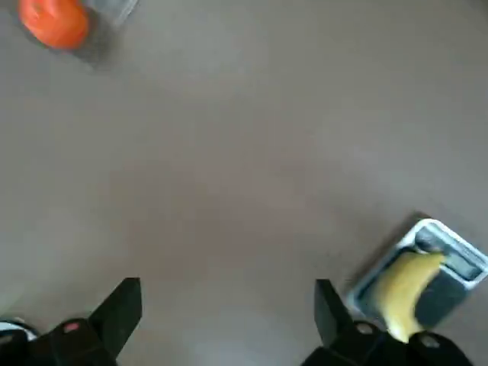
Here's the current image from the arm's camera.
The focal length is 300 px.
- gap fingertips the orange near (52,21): 41.3 cm
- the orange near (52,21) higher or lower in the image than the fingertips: higher
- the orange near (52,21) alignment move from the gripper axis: left 24.0 cm; up 23.1 cm
